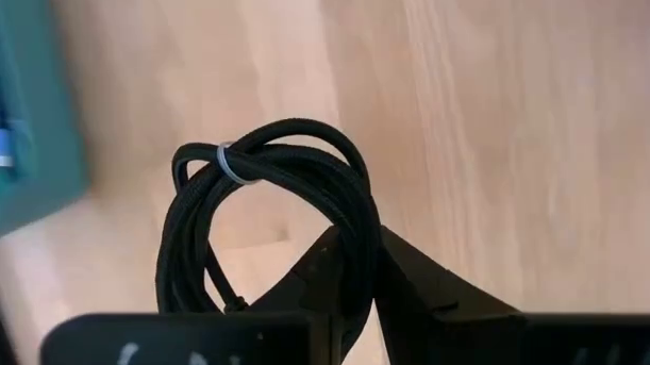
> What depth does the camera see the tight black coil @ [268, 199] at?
approx. 21.9 centimetres
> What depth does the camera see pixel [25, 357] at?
approx. 27.0 centimetres
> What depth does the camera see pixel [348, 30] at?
approx. 19.6 centimetres
